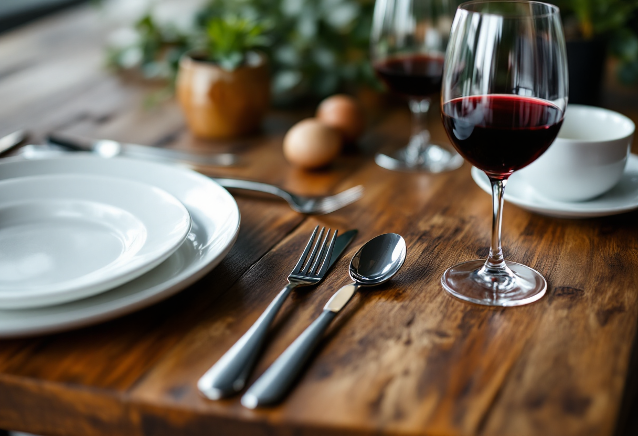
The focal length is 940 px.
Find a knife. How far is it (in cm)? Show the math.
Pixel: (142, 151)
Edge pixels: (46, 139), (236, 162)
Size in the image = √((236 − 46)² + (162 − 139)²) = 191 px
Actual size ≈ 18.5 cm
Distance from the camera = focal length × actual size ÷ size in the image = 940 × 18.5 ÷ 191 = 91.0 cm
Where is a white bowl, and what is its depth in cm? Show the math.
Pixel: (582, 155)
Edge pixels: (540, 194), (626, 117)
Size in the image = √((626 − 540)² + (194 − 117)²) = 115 px
Actual size ≈ 9.0 cm
Distance from the camera = focal length × actual size ÷ size in the image = 940 × 9.0 ÷ 115 = 73.6 cm
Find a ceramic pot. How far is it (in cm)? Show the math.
Pixel: (223, 96)
Edge pixels: (177, 96), (269, 96)
Size in the image = 269 − 177 = 92 px
Actual size ≈ 9.6 cm
Distance from the camera = focal length × actual size ÷ size in the image = 940 × 9.6 ÷ 92 = 98.1 cm
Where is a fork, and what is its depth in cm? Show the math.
Pixel: (256, 335)
Edge pixels: (209, 398), (335, 230)
Size in the image = √((335 − 209)² + (398 − 230)²) = 210 px
Actual size ≈ 12.8 cm
Distance from the camera = focal length × actual size ÷ size in the image = 940 × 12.8 ÷ 210 = 57.3 cm
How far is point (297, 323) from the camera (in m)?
0.61
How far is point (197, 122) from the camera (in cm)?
99.3
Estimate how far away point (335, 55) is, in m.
1.10
